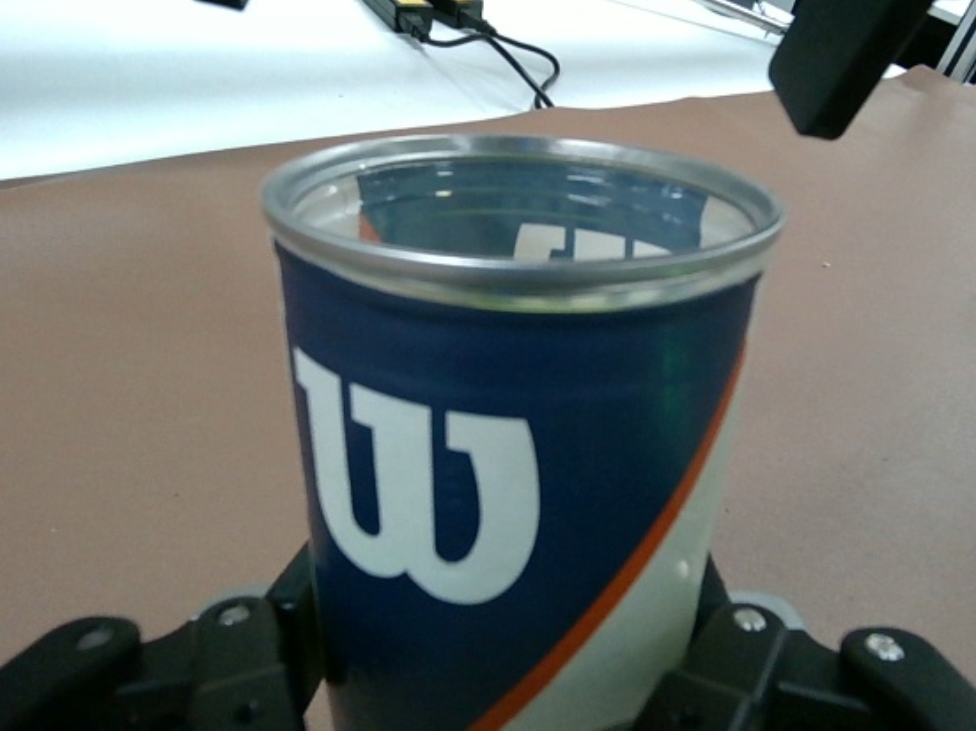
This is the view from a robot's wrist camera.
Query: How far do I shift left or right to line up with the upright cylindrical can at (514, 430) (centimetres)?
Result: 0.6 cm to the right
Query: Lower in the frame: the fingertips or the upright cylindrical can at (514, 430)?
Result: the fingertips
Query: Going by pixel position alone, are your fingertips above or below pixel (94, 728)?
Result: above
